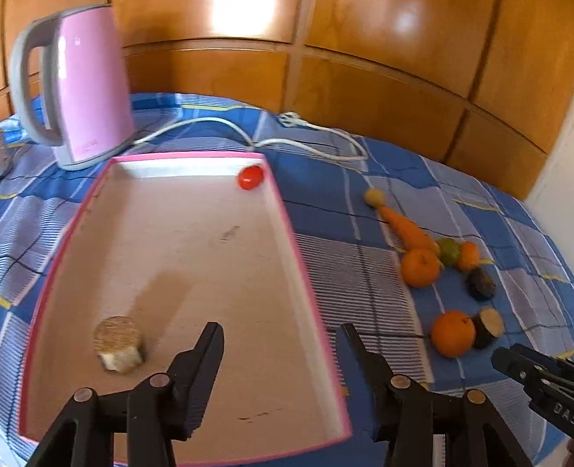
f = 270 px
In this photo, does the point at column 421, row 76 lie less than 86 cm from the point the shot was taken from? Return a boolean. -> true
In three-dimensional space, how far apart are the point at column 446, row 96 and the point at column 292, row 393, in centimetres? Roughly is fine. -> 59 cm
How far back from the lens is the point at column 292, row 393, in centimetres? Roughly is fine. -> 14 cm
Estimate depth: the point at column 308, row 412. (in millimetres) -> 135 mm
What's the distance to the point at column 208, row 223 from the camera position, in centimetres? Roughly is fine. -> 24 cm
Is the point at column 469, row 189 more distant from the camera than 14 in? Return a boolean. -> true
